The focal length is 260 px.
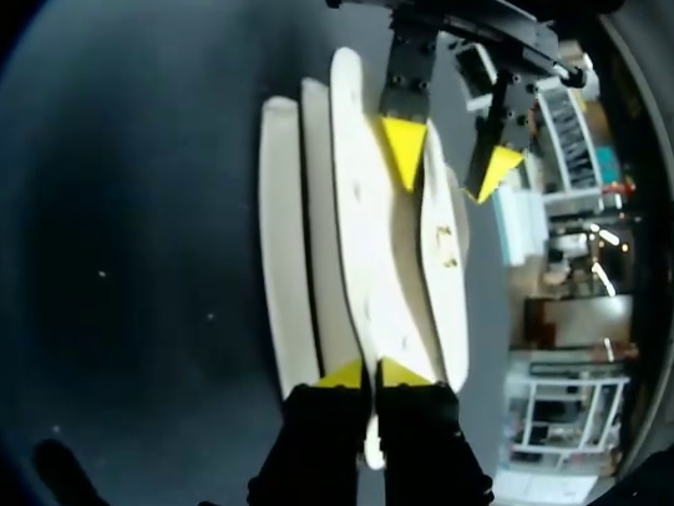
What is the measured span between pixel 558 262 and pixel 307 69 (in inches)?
169.40

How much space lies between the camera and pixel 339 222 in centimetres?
9.9

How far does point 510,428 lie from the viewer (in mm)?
2085

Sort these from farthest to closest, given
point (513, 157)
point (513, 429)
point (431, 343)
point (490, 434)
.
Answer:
point (513, 429) > point (490, 434) > point (431, 343) > point (513, 157)

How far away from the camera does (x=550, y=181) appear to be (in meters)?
1.994

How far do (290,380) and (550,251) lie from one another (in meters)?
4.265

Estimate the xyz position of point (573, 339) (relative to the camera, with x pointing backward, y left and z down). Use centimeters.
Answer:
(-270.0, -361.3, 135.5)

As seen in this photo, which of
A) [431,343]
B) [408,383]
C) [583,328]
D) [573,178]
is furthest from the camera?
[583,328]

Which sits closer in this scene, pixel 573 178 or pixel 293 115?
pixel 293 115

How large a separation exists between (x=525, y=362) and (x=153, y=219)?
138.84 inches

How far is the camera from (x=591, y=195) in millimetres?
1555

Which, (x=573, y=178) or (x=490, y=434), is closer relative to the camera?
(x=490, y=434)

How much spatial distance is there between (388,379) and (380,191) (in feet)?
0.273

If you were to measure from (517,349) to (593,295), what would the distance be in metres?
1.578

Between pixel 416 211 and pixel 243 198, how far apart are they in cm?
9.2

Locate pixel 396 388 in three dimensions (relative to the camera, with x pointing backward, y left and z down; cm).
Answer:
(-7.7, -1.9, 4.4)

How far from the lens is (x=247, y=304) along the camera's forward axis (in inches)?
4.85

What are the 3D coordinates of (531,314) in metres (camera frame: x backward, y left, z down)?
(-3.287, -3.053, 0.985)

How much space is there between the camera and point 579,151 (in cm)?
155.1

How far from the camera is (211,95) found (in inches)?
4.51

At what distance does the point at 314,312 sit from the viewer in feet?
0.458

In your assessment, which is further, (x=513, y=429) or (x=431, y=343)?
(x=513, y=429)

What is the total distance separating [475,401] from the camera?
313mm
